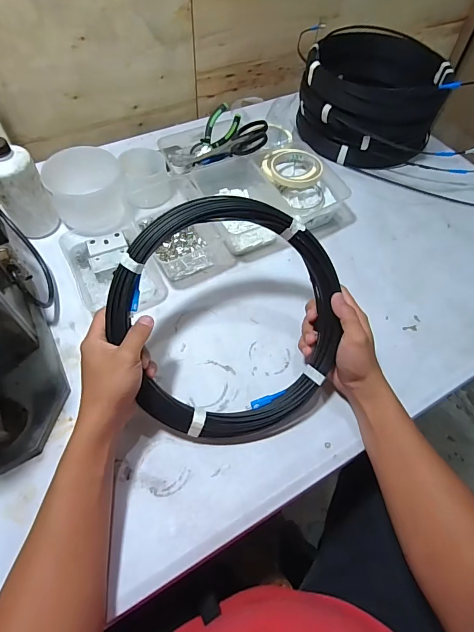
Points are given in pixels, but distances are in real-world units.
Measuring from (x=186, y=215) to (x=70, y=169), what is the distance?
290 millimetres

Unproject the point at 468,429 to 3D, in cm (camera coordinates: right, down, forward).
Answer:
(73.7, 35.8, 120.8)

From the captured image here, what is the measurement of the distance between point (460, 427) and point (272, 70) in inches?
47.94

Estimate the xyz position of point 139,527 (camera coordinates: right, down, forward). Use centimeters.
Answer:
(-10.5, 22.7, 41.8)

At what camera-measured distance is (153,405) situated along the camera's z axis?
1.444 feet

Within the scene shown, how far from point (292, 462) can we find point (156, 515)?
16.3cm

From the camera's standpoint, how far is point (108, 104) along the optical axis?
825 mm

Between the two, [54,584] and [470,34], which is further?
[470,34]

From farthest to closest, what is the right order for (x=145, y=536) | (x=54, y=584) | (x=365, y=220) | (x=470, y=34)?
(x=470, y=34) → (x=365, y=220) → (x=145, y=536) → (x=54, y=584)

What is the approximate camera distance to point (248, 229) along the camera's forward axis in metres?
0.624

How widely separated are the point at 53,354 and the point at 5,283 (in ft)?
0.371

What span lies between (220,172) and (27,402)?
483 millimetres

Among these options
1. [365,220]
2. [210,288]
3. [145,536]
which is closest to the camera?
[145,536]

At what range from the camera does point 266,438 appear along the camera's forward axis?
46.9 cm

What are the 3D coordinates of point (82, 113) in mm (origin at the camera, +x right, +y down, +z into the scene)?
(-352, -463, 812)

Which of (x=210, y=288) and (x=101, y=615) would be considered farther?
(x=210, y=288)

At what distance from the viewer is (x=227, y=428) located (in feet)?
1.493

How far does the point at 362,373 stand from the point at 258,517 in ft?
0.648

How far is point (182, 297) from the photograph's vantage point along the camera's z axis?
58.8 centimetres

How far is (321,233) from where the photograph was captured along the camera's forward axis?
66.5 centimetres

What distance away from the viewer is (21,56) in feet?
2.211

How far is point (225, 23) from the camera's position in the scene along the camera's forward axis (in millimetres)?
804

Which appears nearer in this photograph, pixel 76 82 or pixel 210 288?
pixel 210 288
